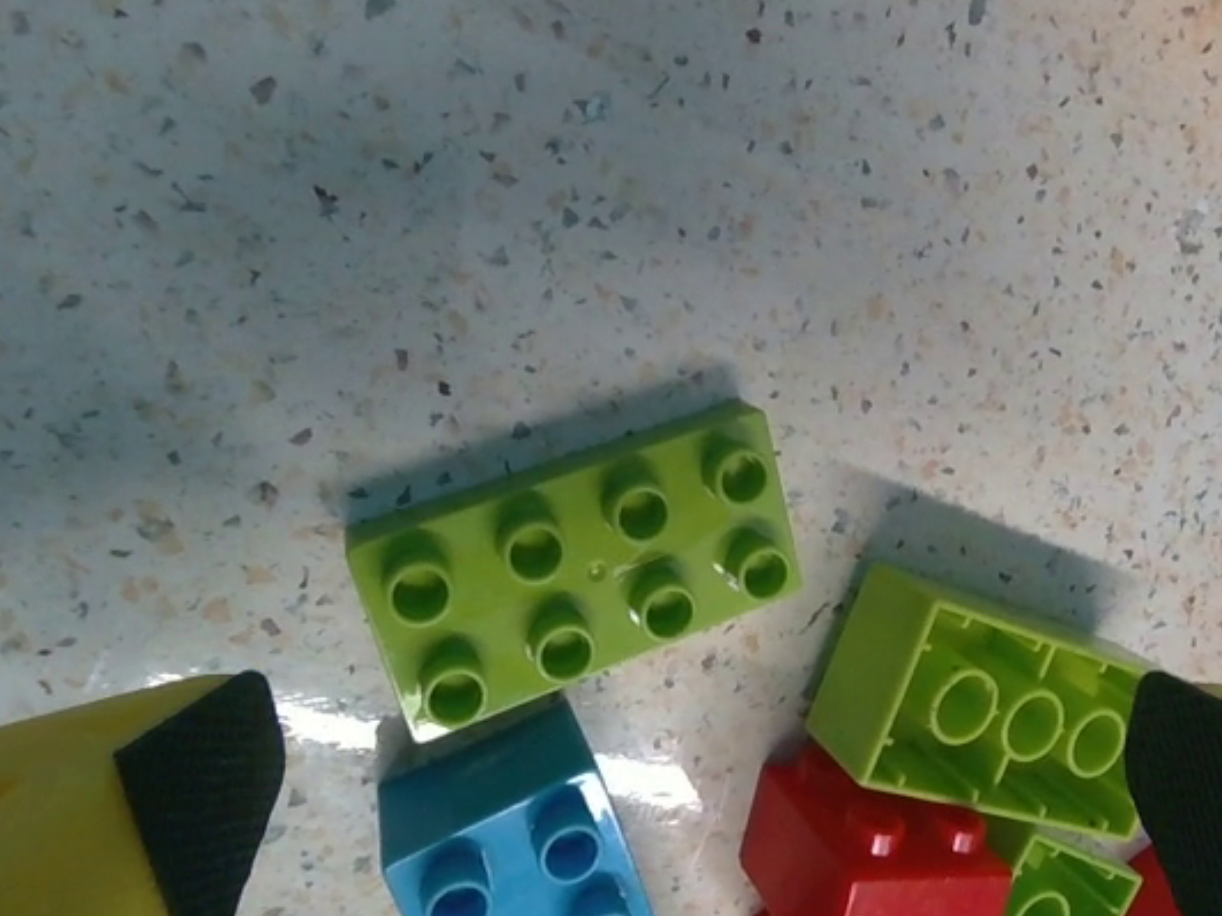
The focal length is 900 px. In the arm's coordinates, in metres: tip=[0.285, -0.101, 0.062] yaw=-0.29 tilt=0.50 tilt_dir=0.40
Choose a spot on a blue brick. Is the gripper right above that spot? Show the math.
Blue brick: pixel (509, 859)
Where the gripper would land: (594, 586)
Gap right in the picture ≈ -0.015 m
Gap up in the picture ≈ -0.036 m
Picture right, in the arm's axes = (cos(yaw), sin(yaw)) = (cos(-0.29), sin(-0.29)) = (0.958, -0.286)
Picture up, in the arm's axes = (-sin(yaw), cos(yaw)) = (0.286, 0.958)
Move = gap right × picture right + gap up × picture up = -0.015 × (0.958, -0.286) + (-0.036) × (0.286, 0.958) = (-0.025, -0.030) m
Goal = tip + move = (0.285, -0.101) + (-0.025, -0.030) = (0.260, -0.131) m
Length of the move = √((-0.025)² + (-0.030)²) = 0.039 m
Lined up (within 0.02 m)? 0.039 ≥ 0.02, so no
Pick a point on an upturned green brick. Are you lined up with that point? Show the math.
Upturned green brick: pixel (981, 710)
Where the gripper would land: (594, 586)
Gap right in the picture ≈ 0.062 m
Gap up in the picture ≈ -0.026 m
Picture right, in the arm's axes = (cos(yaw), sin(yaw)) = (cos(-0.29), sin(-0.29)) = (0.958, -0.286)
Picture up, in the arm's axes = (-sin(yaw), cos(yaw)) = (0.286, 0.958)
Move = gap right × picture right + gap up × picture up = 0.062 × (0.958, -0.286) + (-0.026) × (0.286, 0.958) = (0.052, -0.043) m
Goal = tip + move = (0.285, -0.101) + (0.052, -0.043) = (0.337, -0.144) m
Length of the move = √(0.052² + (-0.043)²) = 0.067 m
Lined up (within 0.02 m)? 0.067 ≥ 0.02, so no
